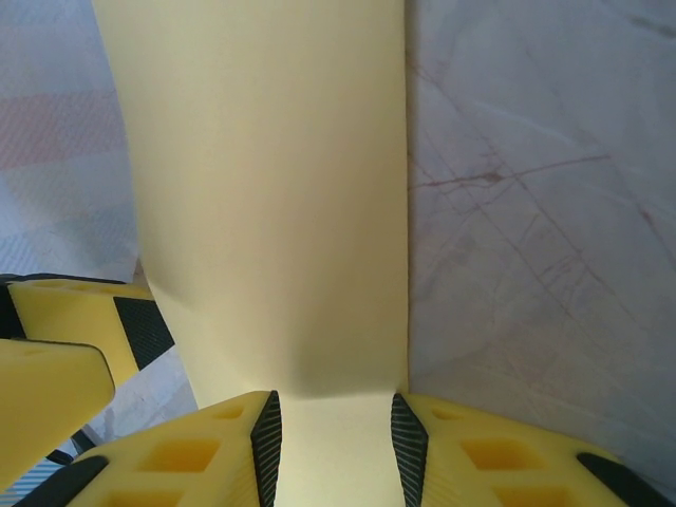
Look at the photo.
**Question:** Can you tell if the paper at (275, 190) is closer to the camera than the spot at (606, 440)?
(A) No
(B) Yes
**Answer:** A

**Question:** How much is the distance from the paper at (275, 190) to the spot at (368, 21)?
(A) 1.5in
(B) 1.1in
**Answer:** A

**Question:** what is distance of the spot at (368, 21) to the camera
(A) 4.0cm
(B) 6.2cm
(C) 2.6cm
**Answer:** B

